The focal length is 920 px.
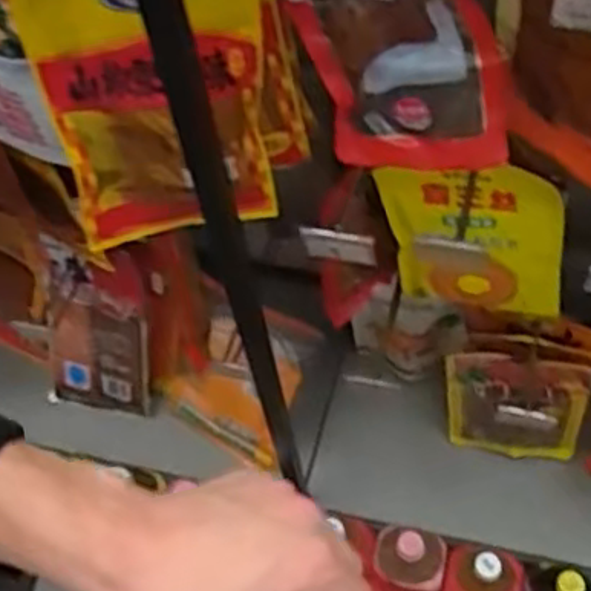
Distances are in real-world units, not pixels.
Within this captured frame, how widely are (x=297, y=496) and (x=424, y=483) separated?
0.847 meters

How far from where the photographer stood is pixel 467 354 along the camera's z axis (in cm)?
104.2

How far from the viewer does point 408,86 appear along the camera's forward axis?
729mm

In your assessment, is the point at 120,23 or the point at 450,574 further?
the point at 450,574

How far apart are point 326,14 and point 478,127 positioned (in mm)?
159

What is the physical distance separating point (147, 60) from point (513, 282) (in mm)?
443

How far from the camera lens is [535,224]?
0.881 meters

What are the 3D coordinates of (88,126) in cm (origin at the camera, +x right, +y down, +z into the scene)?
(-16.1, -13.2, 72.5)

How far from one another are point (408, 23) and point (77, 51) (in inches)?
9.79

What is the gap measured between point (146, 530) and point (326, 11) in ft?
1.394

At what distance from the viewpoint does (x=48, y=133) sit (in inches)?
32.39

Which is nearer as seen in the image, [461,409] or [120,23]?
[120,23]

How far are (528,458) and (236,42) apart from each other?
75.6 centimetres

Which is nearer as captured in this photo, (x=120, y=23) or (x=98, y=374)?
(x=120, y=23)

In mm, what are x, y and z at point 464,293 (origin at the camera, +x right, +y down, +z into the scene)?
(179, -2, 967)

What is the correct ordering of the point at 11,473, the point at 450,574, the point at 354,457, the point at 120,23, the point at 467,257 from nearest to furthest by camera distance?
the point at 11,473
the point at 120,23
the point at 467,257
the point at 450,574
the point at 354,457

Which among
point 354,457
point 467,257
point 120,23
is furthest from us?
point 354,457

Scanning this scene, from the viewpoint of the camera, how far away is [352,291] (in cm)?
101.3

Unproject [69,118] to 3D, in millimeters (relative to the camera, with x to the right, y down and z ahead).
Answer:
(-174, -137, 719)

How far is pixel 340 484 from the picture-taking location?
4.089 ft

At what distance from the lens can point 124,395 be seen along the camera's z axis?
4.219 feet

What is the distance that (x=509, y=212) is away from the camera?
2.856 ft

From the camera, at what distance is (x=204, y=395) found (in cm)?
126.3
